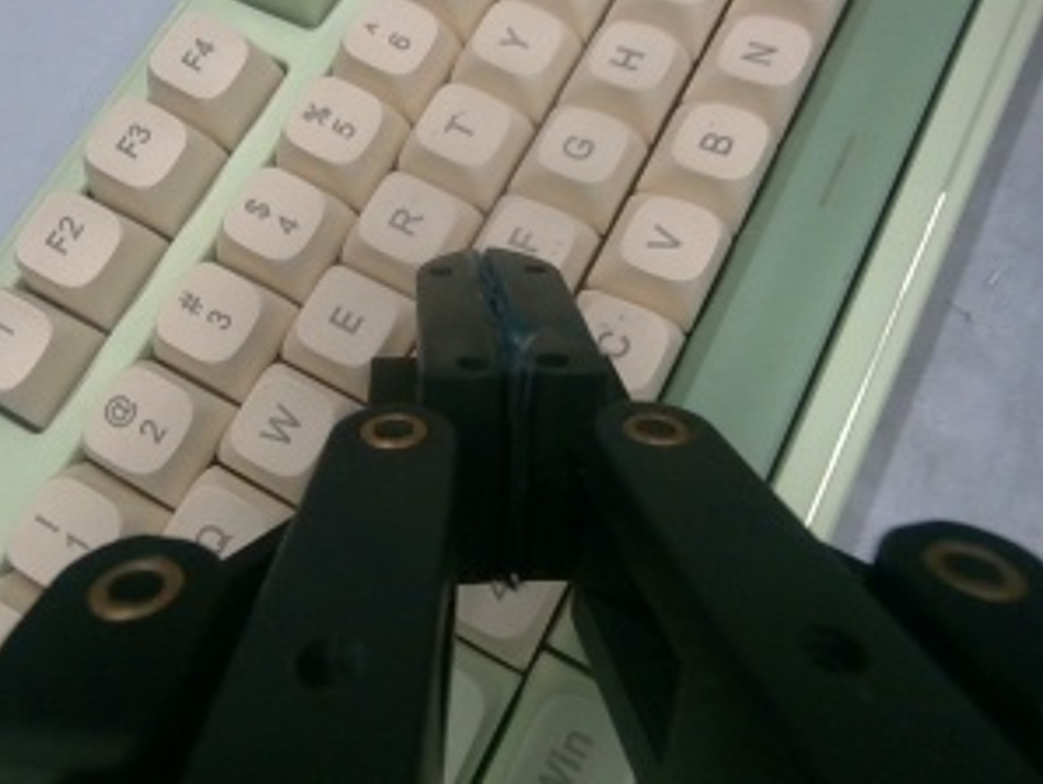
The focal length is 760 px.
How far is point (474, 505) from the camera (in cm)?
8.7
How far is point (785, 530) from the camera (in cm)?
6.4
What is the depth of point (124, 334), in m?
0.122
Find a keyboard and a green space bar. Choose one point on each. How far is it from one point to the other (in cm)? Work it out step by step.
Keyboard: pixel (691, 117), depth ~ 12.1 cm
Green space bar: pixel (747, 369), depth ~ 10.9 cm
Difference across the image ~ 4.0 cm
Depth difference = 12.1 - 10.9 = 1.2 cm
Total distance = sqrt(difference across the image**2 + depth difference**2) = sqrt(4.0**2 + 1.2**2) = 4.2 cm
